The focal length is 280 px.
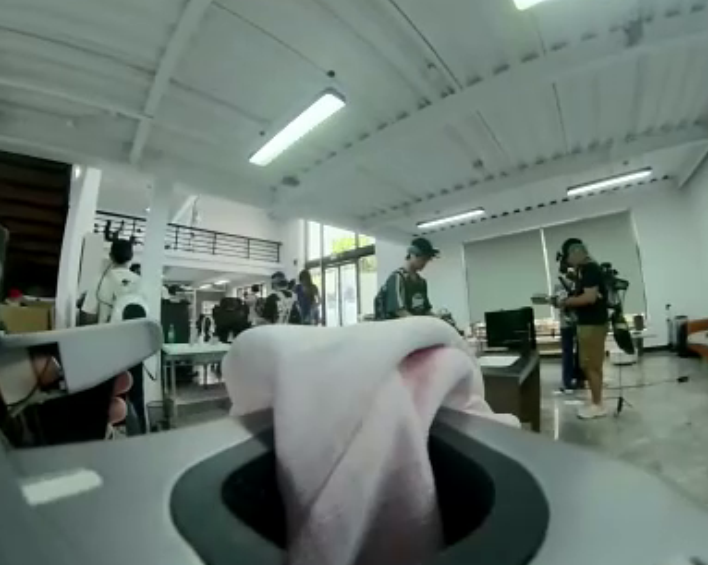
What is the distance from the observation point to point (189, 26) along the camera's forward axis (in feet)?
3.589

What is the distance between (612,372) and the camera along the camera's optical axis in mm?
2884

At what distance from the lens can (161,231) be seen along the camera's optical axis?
2671 mm

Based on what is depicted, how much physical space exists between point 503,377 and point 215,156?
3347 millimetres

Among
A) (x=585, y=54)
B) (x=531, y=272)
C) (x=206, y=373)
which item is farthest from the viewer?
(x=531, y=272)

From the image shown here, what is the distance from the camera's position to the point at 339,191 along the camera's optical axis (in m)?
3.875

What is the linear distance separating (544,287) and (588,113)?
10.611 ft

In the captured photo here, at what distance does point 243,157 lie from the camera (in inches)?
112.96

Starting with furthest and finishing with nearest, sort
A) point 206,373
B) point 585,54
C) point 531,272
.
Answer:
point 531,272 > point 206,373 > point 585,54

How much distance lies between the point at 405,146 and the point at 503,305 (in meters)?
3.675

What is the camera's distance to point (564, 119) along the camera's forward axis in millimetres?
2083

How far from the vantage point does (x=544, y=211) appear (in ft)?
13.927

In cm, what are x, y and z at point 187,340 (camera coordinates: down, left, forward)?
(68.7, 191.4, 295.7)

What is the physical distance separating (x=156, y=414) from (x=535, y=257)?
19.296 ft

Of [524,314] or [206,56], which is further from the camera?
[524,314]

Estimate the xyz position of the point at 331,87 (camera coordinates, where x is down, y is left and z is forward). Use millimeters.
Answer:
(-1321, 164, 1642)

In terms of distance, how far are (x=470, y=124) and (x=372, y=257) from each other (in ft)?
10.773

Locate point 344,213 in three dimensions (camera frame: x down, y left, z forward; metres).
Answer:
(-1.186, 0.163, 4.671)

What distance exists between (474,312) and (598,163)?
3.463 m

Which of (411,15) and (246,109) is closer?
(411,15)

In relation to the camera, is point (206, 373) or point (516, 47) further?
point (206, 373)

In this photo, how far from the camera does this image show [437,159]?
3047 millimetres

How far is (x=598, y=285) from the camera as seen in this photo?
2.014m
